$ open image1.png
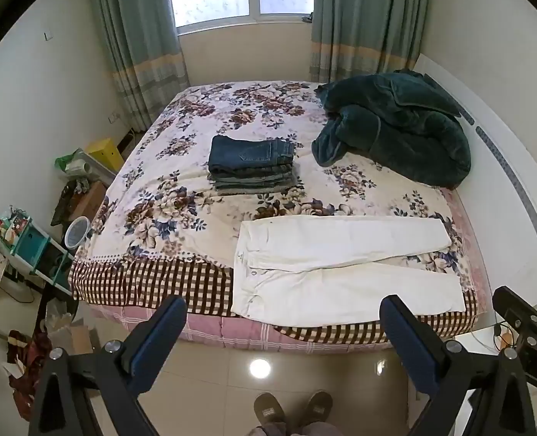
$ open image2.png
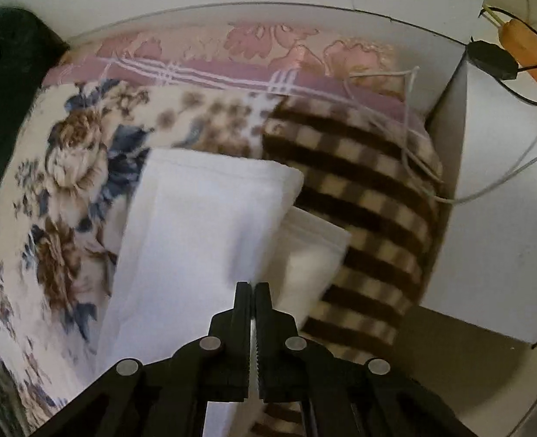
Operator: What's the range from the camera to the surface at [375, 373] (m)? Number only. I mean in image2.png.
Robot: 0.06
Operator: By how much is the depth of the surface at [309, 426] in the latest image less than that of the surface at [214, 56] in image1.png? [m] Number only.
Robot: 1.60
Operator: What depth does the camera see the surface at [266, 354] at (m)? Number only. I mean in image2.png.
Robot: 0.08
